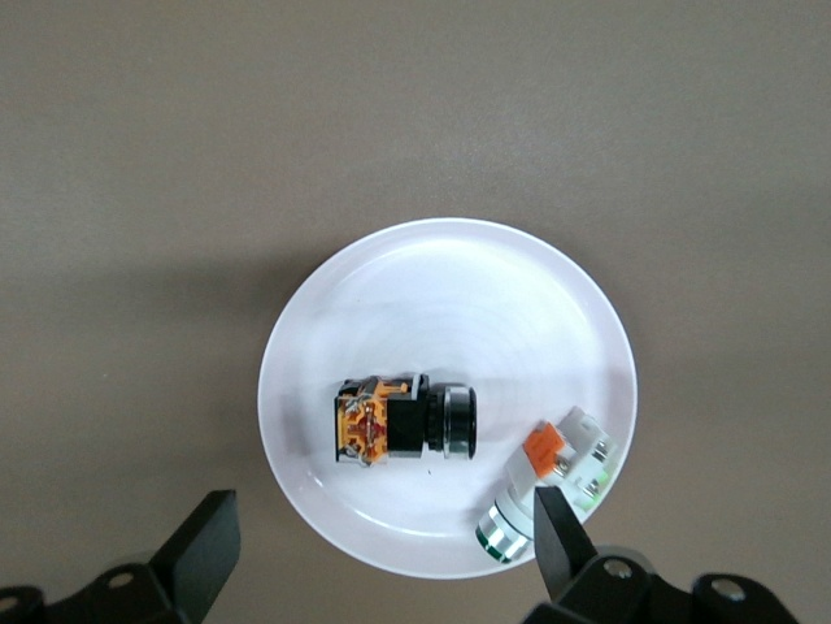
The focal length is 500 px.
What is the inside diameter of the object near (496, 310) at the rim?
17.7 cm
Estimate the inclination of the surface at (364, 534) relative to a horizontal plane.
39 degrees
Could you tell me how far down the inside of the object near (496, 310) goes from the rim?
1.6 cm
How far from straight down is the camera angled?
10 degrees
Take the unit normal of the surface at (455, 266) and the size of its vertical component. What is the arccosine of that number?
6 degrees
